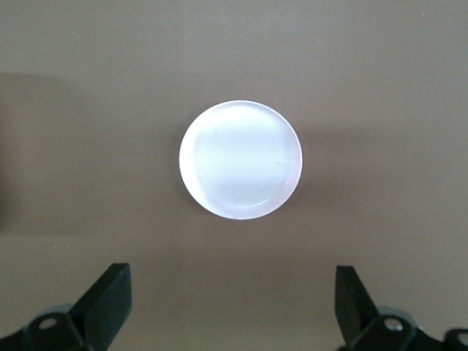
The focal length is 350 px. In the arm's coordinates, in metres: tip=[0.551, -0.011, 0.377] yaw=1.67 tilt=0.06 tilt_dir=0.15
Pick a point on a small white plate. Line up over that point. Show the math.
Small white plate: pixel (241, 150)
Going straight down, the gripper lands at: (249, 142)
Error right in the image ≈ -0.013 m
Error up in the image ≈ -0.013 m
Image right, in the arm's axes = (cos(yaw), sin(yaw)) = (cos(1.67), sin(1.67)) = (-0.099, 0.995)
Image up, in the arm's axes = (-sin(yaw), cos(yaw)) = (-0.995, -0.099)
Move = error right × image right + error up × image up = -0.013 × (-0.099, 0.995) + (-0.013) × (-0.995, -0.099) = (0.014, -0.012) m
Target = tip + move = (0.551, -0.011) + (0.014, -0.012) = (0.565, -0.023) m
Distance to move = √(0.014² + (-0.012)²) = 0.018 m
Lined up before the move (within 0.02 m)? 0.018 < 0.02, so yes
